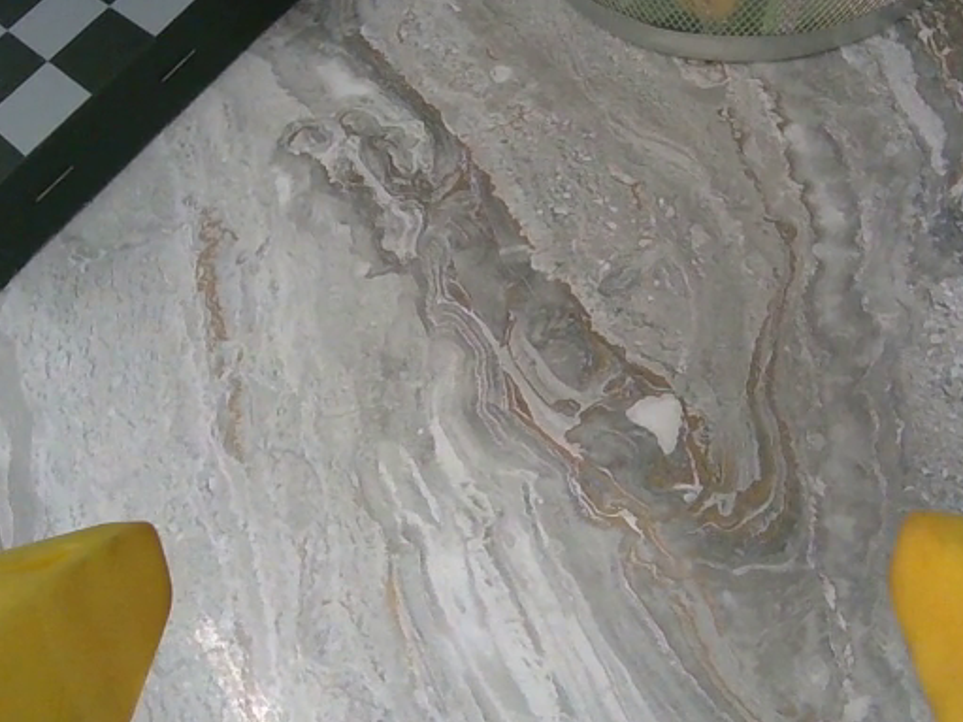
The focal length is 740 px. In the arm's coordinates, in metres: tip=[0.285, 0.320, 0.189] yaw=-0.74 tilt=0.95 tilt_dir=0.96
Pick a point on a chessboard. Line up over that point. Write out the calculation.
Chessboard: pixel (87, 6)
Going straight down, the gripper lands at: (620, 629)
Offset right in the image ≈ -0.239 m
Offset up in the image ≈ 0.281 m
Image right, in the arm's axes = (cos(yaw), sin(yaw)) = (cos(-0.74), sin(-0.74)) = (0.738, -0.674)
Image up, in the arm's axes = (-sin(yaw), cos(yaw)) = (0.674, 0.738)
Move = offset right · image right + offset up · image up = -0.239 · (0.738, -0.674) + 0.281 · (0.674, 0.738) = (0.013, 0.368) m
New position = tip + move = (0.285, 0.320) + (0.013, 0.368) = (0.298, 0.688) m
Distance to move = √(0.013² + 0.368²) = 0.368 m
Lined up before the move (within 0.02 m)? 0.368 ≥ 0.02, so no
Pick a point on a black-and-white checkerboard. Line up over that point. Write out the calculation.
Black-and-white checkerboard: pixel (44, 10)
Going straight down, the gripper lands at: (620, 629)
Offset right in the image ≈ -0.264 m
Offset up in the image ≈ 0.283 m
Image right, in the arm's axes = (cos(yaw), sin(yaw)) = (cos(-0.74), sin(-0.74)) = (0.738, -0.674)
Image up, in the arm's axes = (-sin(yaw), cos(yaw)) = (0.674, 0.738)
Move = offset right · image right + offset up · image up = -0.264 · (0.738, -0.674) + 0.283 · (0.674, 0.738) = (-0.004, 0.387) m
New position = tip + move = (0.285, 0.320) + (-0.004, 0.387) = (0.281, 0.707) m
Distance to move = √((-0.004)² + 0.387²) = 0.387 m
Lined up before the move (within 0.02 m)? 0.387 ≥ 0.02, so no
